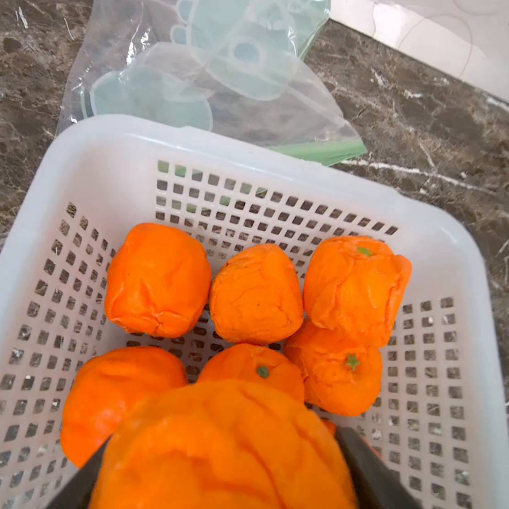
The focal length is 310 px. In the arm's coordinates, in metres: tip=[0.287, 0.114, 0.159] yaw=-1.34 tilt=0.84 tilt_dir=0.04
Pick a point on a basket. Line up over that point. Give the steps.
Basket: pixel (99, 142)
Spot straight below the gripper: (194, 415)
Offset right in the picture ≈ -0.069 m
Offset up in the picture ≈ 0.135 m
Picture right, in the arm's axes = (cos(yaw), sin(yaw)) = (cos(-1.34), sin(-1.34)) = (0.229, -0.973)
Picture up, in the arm's axes = (-sin(yaw), cos(yaw)) = (0.973, 0.229)
Move = offset right × picture right + offset up × picture up = -0.069 × (0.229, -0.973) + 0.135 × (0.973, 0.229) = (0.116, 0.098) m
Goal = tip + move = (0.287, 0.114) + (0.116, 0.098) = (0.403, 0.212) m
Length of the move = √(0.116² + 0.098²) = 0.152 m
Lined up to begin with (within 0.02 m)? 0.152 ≥ 0.02, so no
